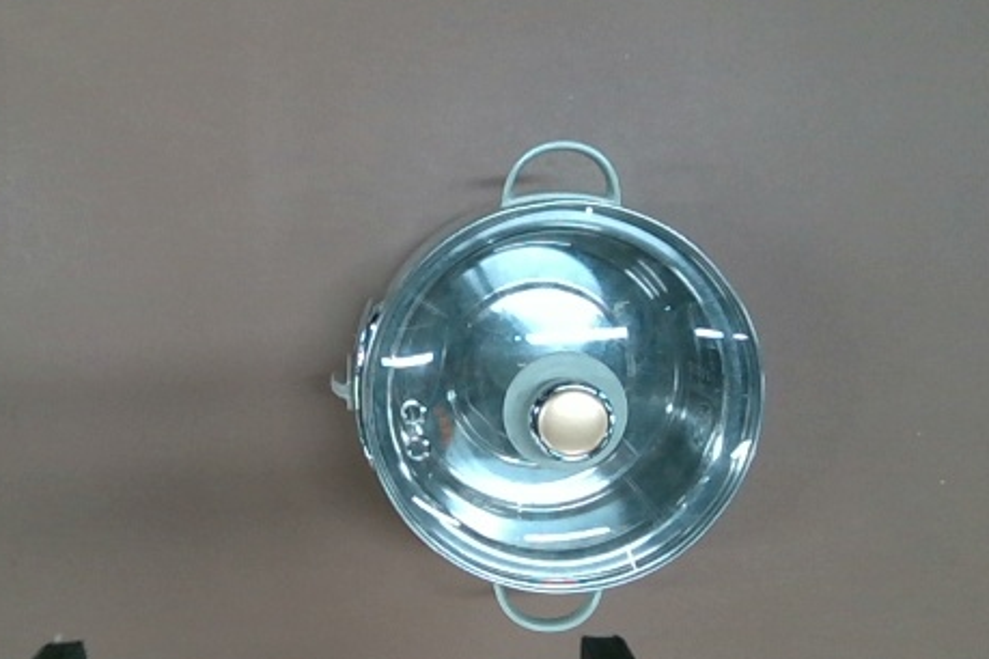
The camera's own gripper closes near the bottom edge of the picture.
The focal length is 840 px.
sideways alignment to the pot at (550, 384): Right by 4.1 in
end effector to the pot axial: 12.0 in
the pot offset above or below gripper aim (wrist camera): Up by 0.2 in
